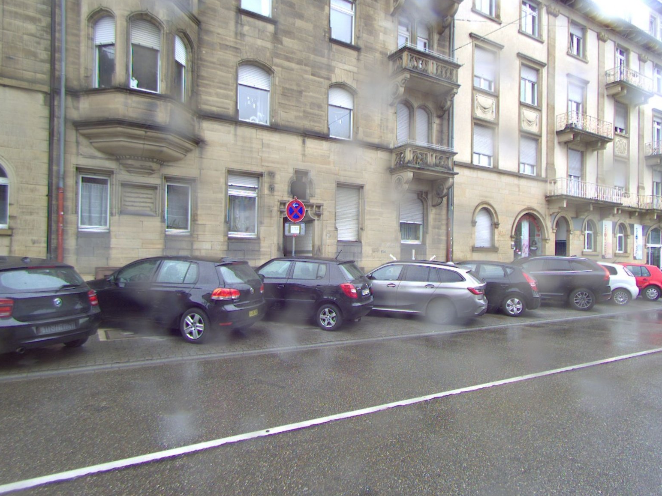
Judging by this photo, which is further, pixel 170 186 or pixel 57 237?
pixel 170 186

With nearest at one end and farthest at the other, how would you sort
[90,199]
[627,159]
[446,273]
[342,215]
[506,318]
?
[446,273], [506,318], [90,199], [342,215], [627,159]

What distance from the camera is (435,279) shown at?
10.4 m

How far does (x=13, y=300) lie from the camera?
557 centimetres

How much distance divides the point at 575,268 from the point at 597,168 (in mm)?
15320

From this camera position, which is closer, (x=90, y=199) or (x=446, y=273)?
(x=446, y=273)

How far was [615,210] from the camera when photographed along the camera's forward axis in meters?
26.7

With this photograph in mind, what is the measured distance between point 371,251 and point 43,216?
10949mm

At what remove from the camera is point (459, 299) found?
1019 centimetres

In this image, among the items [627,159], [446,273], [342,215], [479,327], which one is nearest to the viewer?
[479,327]

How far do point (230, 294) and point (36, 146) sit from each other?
7.73 meters

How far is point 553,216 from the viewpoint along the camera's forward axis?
23226 millimetres

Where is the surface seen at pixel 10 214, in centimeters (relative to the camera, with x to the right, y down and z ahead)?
(-826, -82, 1088)

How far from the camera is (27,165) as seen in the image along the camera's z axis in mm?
11074

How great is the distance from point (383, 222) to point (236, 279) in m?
10.4

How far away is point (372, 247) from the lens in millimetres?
16844

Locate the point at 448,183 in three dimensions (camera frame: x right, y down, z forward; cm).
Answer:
(494, -263, 1779)

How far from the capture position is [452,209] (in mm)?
19190

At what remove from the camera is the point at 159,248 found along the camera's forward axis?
12.8 metres

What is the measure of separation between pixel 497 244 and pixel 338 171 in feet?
31.5

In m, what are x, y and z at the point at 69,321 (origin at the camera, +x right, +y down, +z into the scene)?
(-3.77, 1.02, 6.08)

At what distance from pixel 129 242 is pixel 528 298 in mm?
11523

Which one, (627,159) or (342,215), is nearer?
(342,215)
